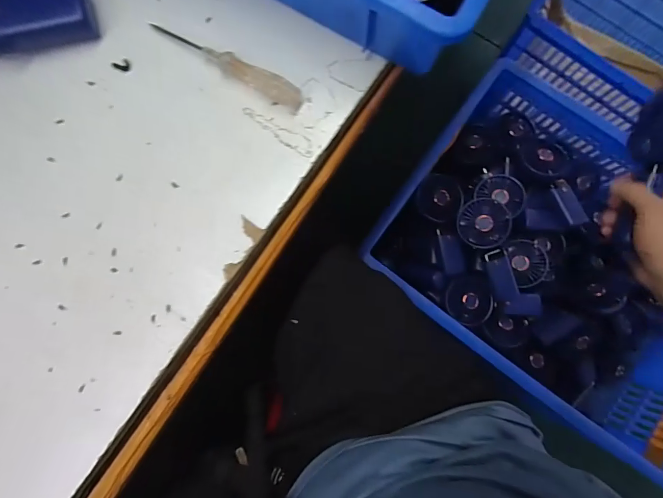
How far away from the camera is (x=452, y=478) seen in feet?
1.089

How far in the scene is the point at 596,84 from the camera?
83.7 cm

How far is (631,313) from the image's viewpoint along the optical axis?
2.548 feet

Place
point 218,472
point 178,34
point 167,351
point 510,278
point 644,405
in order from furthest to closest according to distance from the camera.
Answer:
point 644,405, point 510,278, point 218,472, point 178,34, point 167,351

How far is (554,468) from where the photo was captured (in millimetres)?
354

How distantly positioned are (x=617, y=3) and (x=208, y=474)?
1521 mm

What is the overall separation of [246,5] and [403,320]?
1.207ft

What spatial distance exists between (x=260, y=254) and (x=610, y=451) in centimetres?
70.1

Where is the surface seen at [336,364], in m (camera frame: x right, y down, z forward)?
(0.006, 0.137, 0.452)

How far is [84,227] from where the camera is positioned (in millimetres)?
310

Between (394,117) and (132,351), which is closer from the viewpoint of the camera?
(132,351)

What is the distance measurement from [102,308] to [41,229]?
3.33 inches

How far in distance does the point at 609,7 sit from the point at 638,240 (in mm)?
1136

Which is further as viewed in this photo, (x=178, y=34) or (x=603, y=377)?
(x=603, y=377)

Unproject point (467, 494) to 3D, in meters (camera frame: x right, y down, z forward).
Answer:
(0.109, 0.196, 0.306)

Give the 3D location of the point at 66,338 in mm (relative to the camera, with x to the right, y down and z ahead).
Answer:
(-208, 70, 299)

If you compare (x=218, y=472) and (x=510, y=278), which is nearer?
(x=218, y=472)

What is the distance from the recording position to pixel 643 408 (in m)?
0.800

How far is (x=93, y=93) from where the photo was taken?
328mm

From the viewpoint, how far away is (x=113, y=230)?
31.0 cm

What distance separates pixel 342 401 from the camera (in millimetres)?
442

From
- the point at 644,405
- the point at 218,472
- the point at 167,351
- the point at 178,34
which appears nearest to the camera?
the point at 167,351

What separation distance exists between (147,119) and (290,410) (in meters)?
0.337
